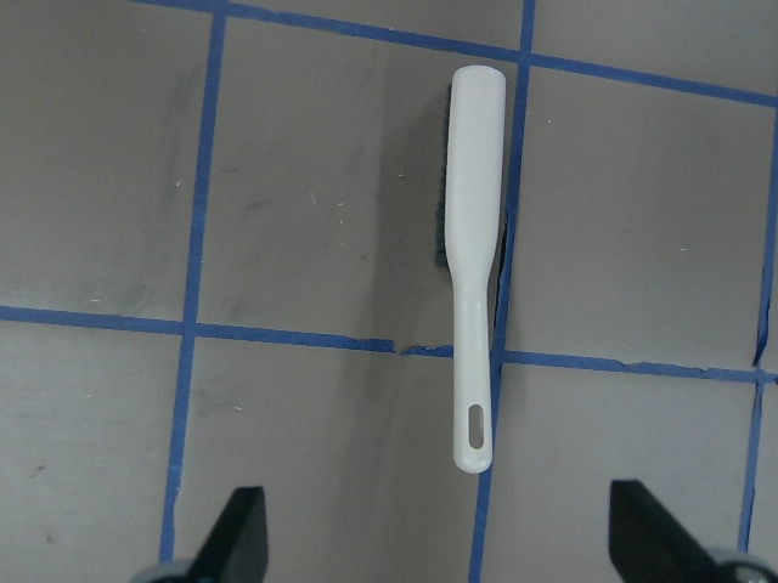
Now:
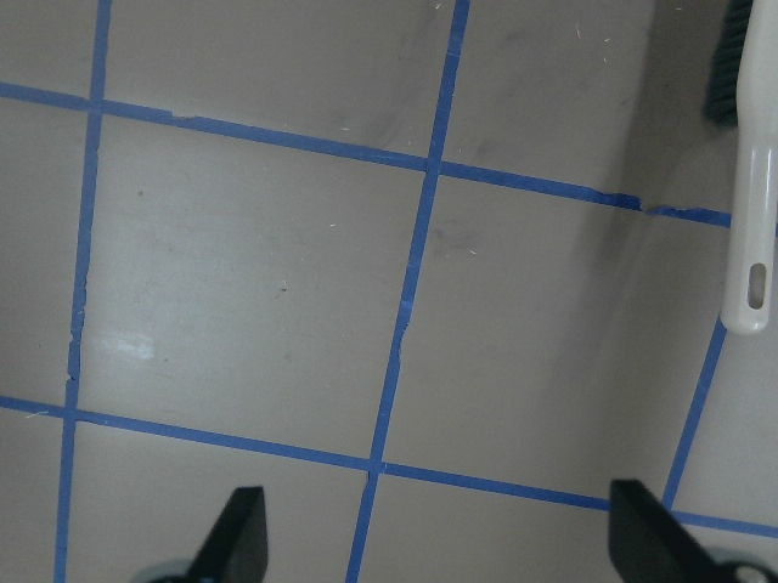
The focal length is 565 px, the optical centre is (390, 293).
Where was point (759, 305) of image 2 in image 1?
[479, 444]
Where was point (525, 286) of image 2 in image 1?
[295, 435]
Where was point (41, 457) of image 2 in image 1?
out of view
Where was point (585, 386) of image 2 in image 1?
[368, 528]
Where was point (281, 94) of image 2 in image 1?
[25, 272]
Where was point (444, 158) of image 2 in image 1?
[199, 320]
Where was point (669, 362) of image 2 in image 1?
[445, 493]
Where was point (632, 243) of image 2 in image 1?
[392, 383]
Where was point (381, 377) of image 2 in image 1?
[155, 547]
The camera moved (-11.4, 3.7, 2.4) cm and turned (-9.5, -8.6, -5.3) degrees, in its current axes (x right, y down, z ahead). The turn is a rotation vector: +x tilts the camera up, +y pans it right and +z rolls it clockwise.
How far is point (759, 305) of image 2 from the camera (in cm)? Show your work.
Same point in image 1: (479, 444)
Lens distortion: small
Without the rotation = (479, 444) rotated by (9.5, 8.6, 5.3) degrees = (554, 362)
Disparity in x = 554 - 759 = -205 px
Pixels from centre = 554 - 390 = 164 px
Depth = (focal length * move right - pixels from centre * move ahead) / disparity = (565 * (-11.4) - 164 * 2.4) / (-205) = (-6441 - 393.6) / (-205) = -6834.6 / (-205) = 33.3 cm
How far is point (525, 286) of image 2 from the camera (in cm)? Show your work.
Same point in image 1: (295, 435)
Lens distortion: small
Without the rotation = (295, 435) rotated by (9.5, 8.6, 5.3) degrees = (374, 332)
Disparity in x = 374 - 525 = -151 px
Pixels from centre = 374 - 390 = -16 px
Depth = (focal length * move right - pixels from centre * move ahead) / disparity = (565 * (-11.4) - (-16) * 2.4) / (-151) = (-6441 - (-38.4)) / (-151) = -6402.6 / (-151) = 42.4 cm
